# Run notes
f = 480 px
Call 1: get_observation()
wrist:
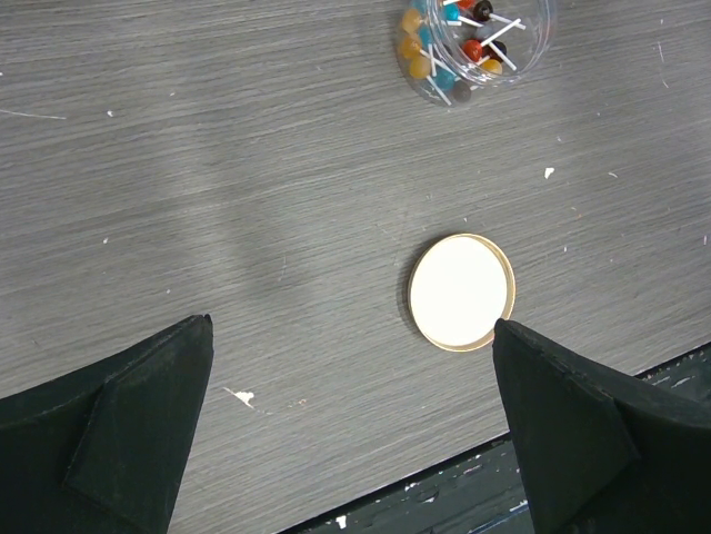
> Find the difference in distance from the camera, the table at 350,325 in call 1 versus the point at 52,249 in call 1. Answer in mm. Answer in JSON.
{"result_mm": 59}
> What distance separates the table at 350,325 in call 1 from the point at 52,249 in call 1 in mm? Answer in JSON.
{"result_mm": 185}
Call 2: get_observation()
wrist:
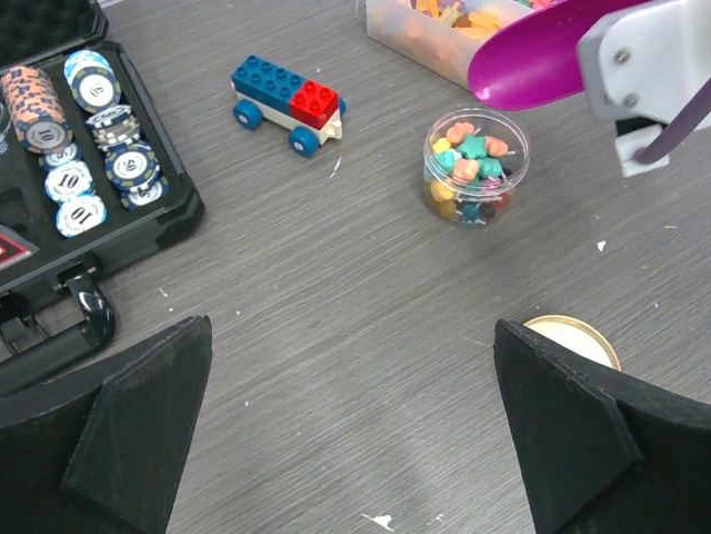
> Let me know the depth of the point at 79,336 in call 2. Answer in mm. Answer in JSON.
{"result_mm": 360}
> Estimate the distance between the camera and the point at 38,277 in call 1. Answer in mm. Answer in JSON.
{"result_mm": 270}
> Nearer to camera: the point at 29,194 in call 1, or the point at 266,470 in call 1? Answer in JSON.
{"result": "point at 29,194 in call 1"}
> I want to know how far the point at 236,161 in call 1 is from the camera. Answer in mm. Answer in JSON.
{"result_mm": 300}
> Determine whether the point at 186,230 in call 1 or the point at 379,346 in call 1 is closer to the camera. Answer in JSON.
{"result": "point at 186,230 in call 1"}
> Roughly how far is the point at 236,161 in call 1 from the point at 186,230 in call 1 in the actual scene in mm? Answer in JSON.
{"result_mm": 53}
